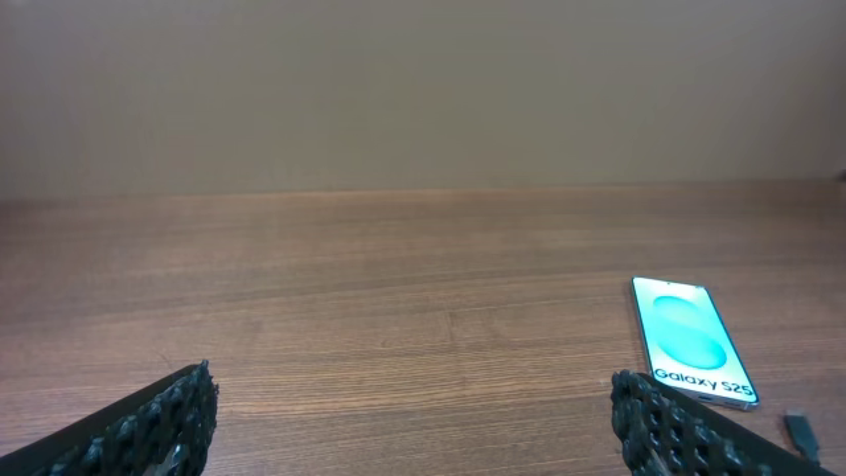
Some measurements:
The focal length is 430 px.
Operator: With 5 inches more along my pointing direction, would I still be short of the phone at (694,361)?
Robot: yes
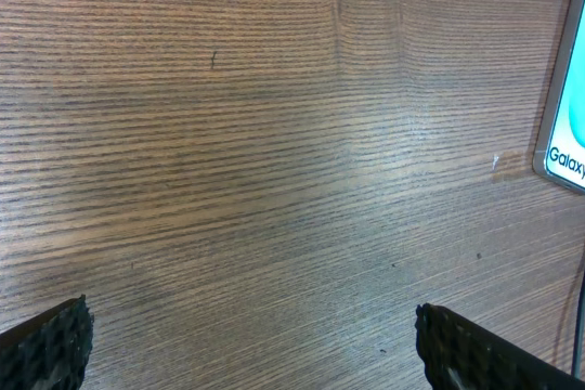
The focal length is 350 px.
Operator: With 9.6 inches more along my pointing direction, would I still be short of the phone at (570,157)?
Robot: no
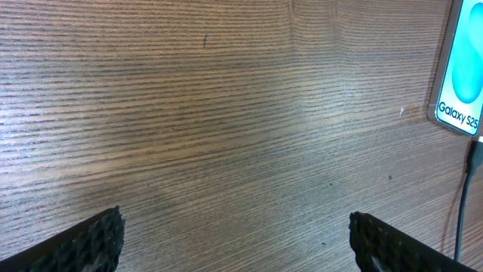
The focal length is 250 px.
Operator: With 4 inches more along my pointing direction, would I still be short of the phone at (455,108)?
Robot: yes
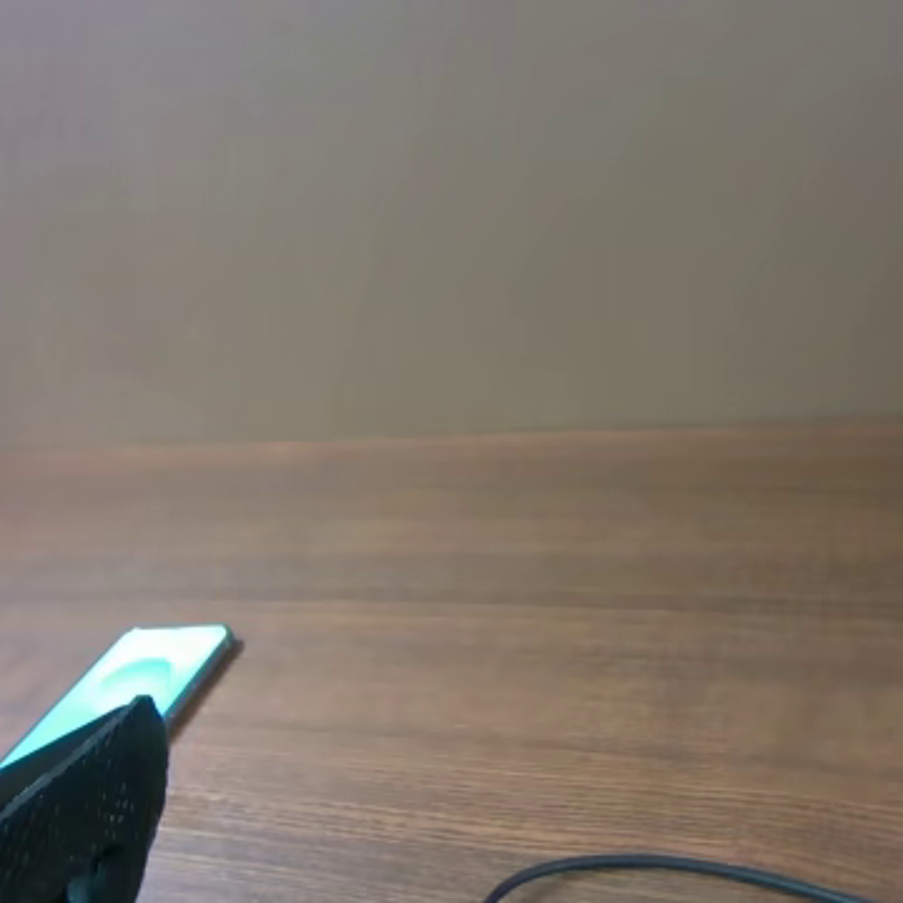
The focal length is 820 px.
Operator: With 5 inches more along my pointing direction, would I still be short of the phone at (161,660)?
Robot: yes
